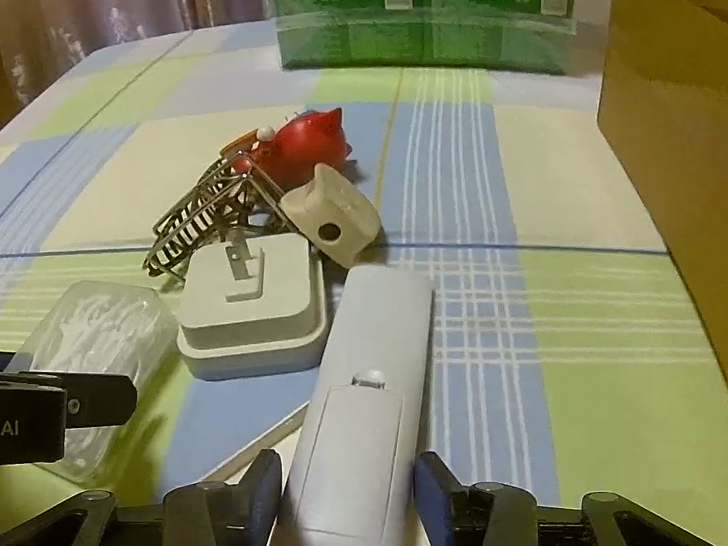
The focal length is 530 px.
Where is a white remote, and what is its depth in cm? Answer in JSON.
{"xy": [343, 509], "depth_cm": 13.1}
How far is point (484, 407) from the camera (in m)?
0.199
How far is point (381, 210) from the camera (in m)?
0.288
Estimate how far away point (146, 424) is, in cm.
20.6
